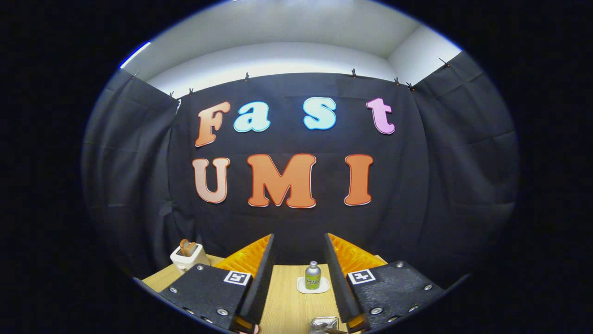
How distant is the toaster seen at <188, 256> from the small bottle seen at <313, 275> in cm? Digits only.
Answer: 50.1
Give me the range from the camera to the small bottle seen at <313, 275>. (Unit: cm) Digits only.
Answer: 40.9
The surface at <358, 129> to the surface at <283, 125>, how far in cm? Digits only.
Answer: 40.7
